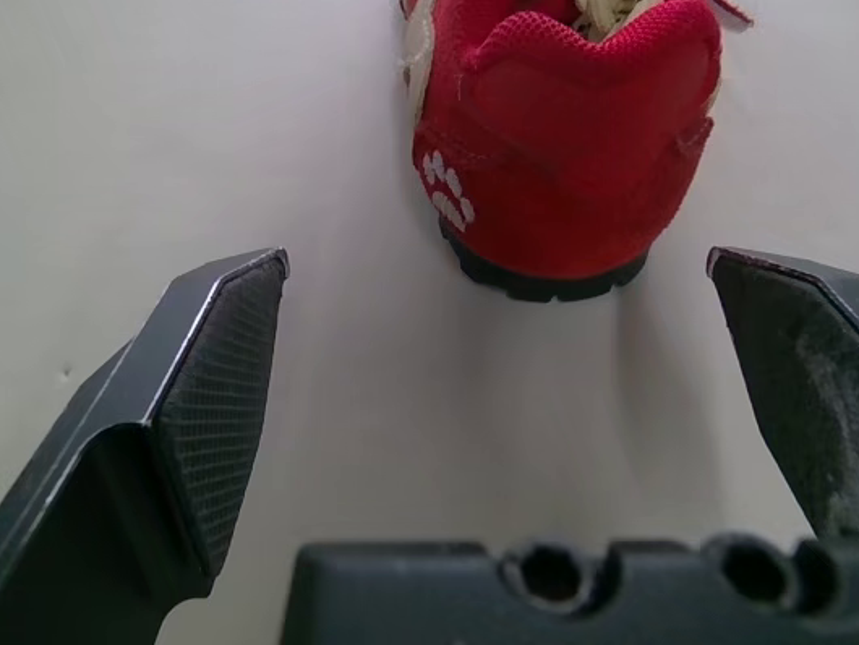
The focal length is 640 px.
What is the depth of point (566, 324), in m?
0.134
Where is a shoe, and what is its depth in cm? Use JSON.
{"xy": [564, 38], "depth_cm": 8.7}
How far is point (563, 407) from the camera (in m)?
0.124
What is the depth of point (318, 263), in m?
0.143
